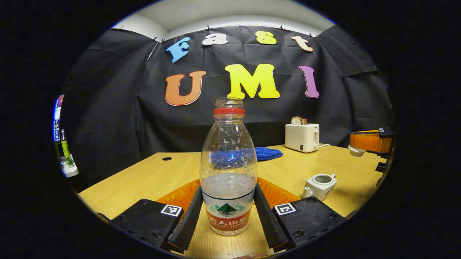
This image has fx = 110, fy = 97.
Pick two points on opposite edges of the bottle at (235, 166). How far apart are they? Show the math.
Actual size: about 5.5 cm
Edge pixels: (199, 164), (257, 168)
Size in pixels = sqrt((257 - 199)^2 + (168 - 164)^2) = 58 px
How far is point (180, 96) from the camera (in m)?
0.665
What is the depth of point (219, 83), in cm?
67.6
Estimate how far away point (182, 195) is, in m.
0.090
